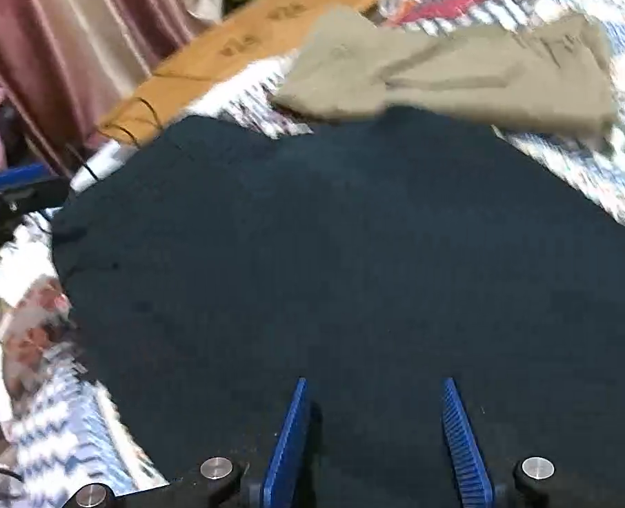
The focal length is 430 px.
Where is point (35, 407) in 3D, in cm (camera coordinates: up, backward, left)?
(-9.0, -21.5, 17.9)

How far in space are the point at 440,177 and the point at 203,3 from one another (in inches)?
65.62

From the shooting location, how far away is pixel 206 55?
28.93 inches

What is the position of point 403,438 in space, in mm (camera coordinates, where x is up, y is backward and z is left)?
(-58, -123, -28)

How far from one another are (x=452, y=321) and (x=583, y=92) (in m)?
0.199

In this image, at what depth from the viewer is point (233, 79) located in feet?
1.474

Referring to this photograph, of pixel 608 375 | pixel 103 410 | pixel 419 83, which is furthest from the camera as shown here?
pixel 419 83

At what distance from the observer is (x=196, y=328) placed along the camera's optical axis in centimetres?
18.6

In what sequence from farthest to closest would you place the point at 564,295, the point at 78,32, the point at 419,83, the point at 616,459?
1. the point at 78,32
2. the point at 419,83
3. the point at 564,295
4. the point at 616,459

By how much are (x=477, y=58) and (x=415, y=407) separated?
0.296m

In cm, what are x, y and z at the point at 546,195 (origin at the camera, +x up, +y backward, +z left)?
(3.1, -18.5, -11.3)

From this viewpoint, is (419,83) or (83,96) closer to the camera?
(419,83)

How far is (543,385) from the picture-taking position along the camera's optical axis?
12.4 centimetres

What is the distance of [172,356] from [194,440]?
0.147ft

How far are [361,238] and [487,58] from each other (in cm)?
22.1

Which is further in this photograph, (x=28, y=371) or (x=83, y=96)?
(x=83, y=96)

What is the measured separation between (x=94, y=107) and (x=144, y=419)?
1.569 m

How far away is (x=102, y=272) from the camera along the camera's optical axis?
243 mm

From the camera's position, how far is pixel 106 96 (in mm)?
1400

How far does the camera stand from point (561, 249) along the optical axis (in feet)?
0.530

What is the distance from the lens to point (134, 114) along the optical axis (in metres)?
0.685

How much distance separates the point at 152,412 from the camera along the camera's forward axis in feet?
0.516

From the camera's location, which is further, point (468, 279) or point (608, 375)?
point (468, 279)
